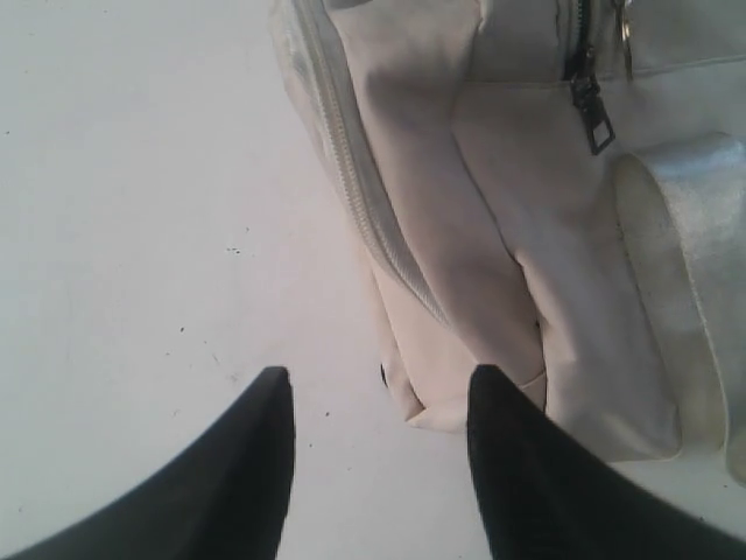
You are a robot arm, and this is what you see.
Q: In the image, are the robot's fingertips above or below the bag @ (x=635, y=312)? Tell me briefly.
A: The robot's fingertips appear below the bag @ (x=635, y=312) in the image.
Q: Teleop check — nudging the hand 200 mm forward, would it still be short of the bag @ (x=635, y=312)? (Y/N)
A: N.
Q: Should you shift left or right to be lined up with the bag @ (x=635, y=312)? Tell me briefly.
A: Confirmed: right.
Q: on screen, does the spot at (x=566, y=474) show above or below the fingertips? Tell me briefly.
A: The spot at (x=566, y=474) appears below the fingertips in the photo.
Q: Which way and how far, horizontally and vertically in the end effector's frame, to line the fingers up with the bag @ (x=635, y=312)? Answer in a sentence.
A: The gripper should go 95 mm right and 22 mm down.
